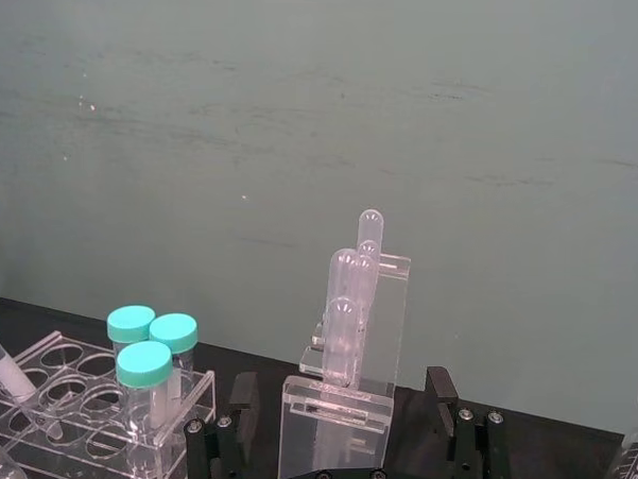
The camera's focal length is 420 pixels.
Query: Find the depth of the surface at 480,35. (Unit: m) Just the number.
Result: 0.607
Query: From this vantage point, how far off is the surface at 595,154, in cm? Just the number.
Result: 62.4
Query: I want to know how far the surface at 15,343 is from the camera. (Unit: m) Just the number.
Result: 0.503
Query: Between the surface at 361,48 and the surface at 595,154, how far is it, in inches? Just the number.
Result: 15.5
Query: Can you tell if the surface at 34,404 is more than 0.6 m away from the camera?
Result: Nope.
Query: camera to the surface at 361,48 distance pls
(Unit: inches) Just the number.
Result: 25.8
